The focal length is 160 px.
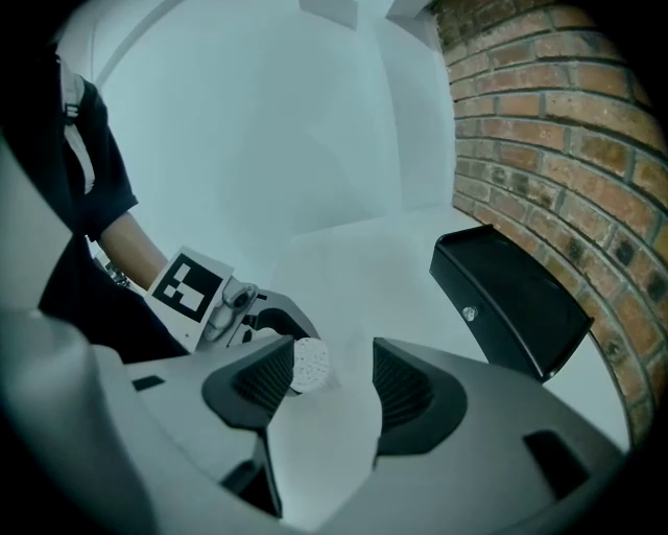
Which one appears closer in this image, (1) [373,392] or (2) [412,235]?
(1) [373,392]

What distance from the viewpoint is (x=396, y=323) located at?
0.224 metres

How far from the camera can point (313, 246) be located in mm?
457

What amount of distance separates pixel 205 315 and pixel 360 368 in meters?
0.192

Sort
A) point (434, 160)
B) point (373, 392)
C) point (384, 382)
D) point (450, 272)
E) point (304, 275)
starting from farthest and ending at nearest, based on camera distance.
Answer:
point (434, 160)
point (304, 275)
point (450, 272)
point (373, 392)
point (384, 382)

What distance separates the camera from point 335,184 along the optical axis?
0.473m

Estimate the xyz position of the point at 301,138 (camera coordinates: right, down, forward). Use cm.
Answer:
(-9.8, -37.2, 39.0)

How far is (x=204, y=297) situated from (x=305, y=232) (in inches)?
18.88

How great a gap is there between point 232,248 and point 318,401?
696 mm

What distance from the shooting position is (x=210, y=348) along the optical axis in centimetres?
12.4

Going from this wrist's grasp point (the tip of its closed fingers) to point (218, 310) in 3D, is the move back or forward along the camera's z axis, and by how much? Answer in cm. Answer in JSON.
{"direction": "forward", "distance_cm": 3.2}

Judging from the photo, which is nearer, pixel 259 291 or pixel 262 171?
pixel 259 291

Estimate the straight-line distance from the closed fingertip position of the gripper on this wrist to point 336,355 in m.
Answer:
0.127

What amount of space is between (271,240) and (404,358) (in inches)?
24.84

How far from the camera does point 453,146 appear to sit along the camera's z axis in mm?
363

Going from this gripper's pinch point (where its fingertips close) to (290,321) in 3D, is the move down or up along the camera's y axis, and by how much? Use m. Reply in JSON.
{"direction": "down", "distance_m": 0.021}

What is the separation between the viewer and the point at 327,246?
44.0 cm

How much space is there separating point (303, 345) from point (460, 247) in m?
0.273

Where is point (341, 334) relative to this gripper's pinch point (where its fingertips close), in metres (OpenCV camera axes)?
(0.019, 0.056, 0.124)

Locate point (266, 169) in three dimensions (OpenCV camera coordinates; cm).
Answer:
(-22.0, -30.6, 44.6)

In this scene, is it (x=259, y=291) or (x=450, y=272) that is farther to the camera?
(x=450, y=272)

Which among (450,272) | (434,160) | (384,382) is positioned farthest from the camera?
(434,160)

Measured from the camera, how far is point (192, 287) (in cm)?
11.6

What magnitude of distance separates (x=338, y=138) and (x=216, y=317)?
0.510 meters

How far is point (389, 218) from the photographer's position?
1.603ft

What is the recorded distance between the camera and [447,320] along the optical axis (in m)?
0.202

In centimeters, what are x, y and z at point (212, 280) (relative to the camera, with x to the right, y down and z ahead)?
(-12.0, 1.6, 13.3)
